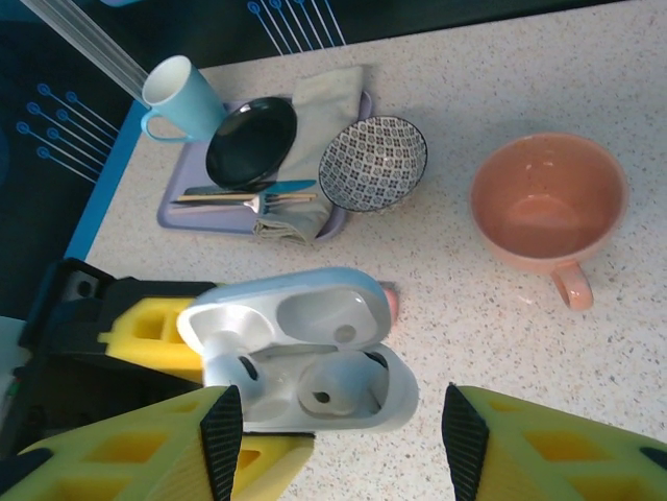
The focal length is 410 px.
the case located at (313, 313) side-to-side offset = left by 0.7 cm
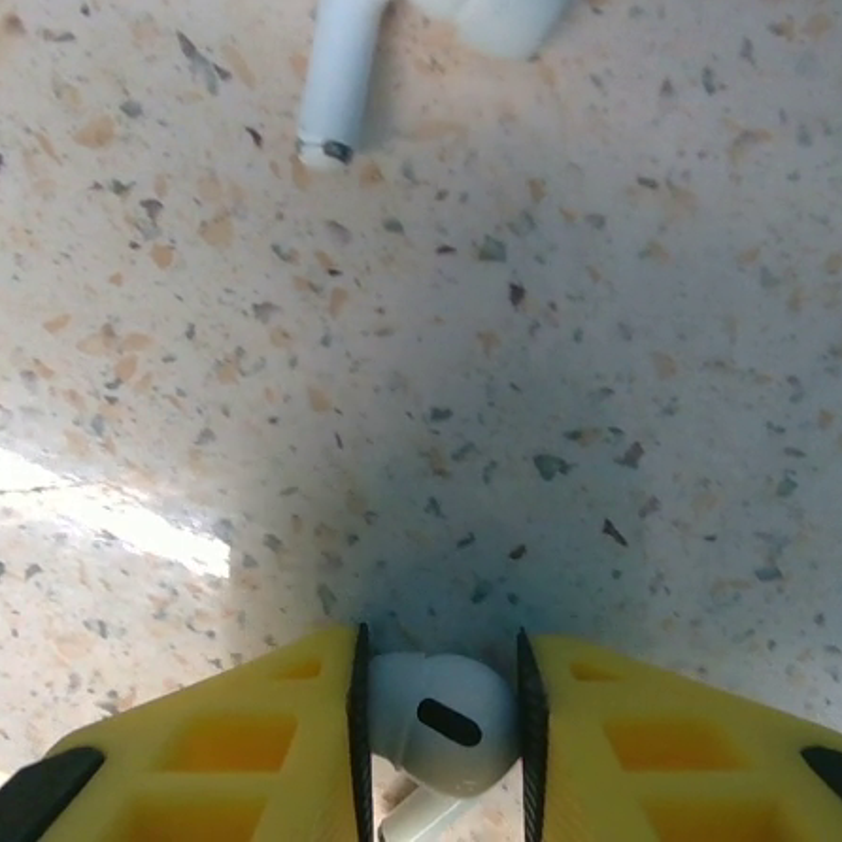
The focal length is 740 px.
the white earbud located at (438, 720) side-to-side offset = left by 0.1 cm
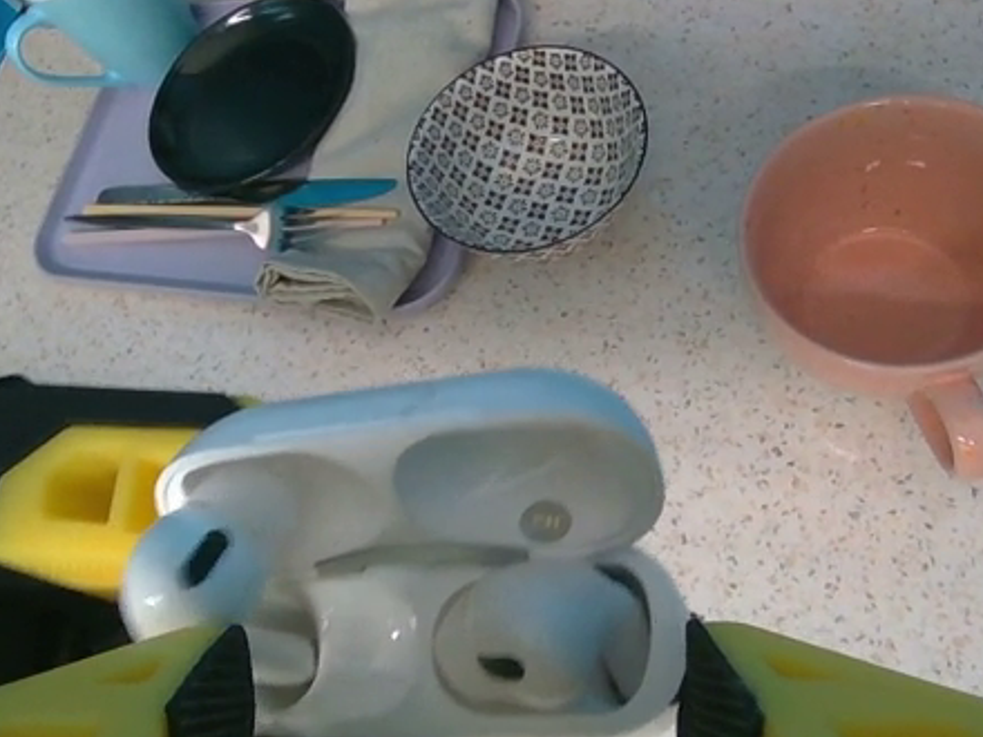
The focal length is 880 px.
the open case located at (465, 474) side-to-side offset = right by 0.1 cm
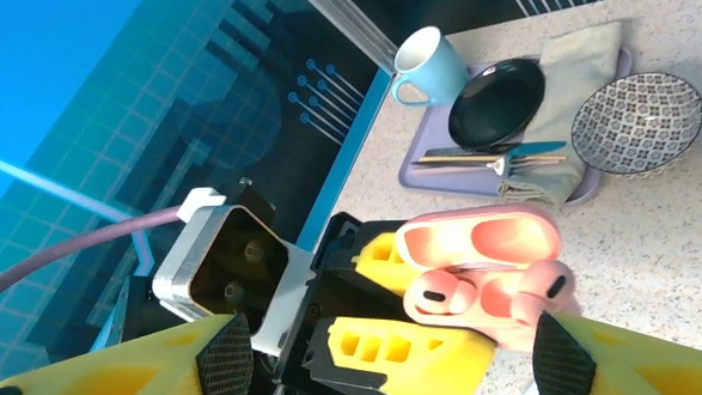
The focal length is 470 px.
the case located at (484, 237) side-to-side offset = right by 3.2 cm
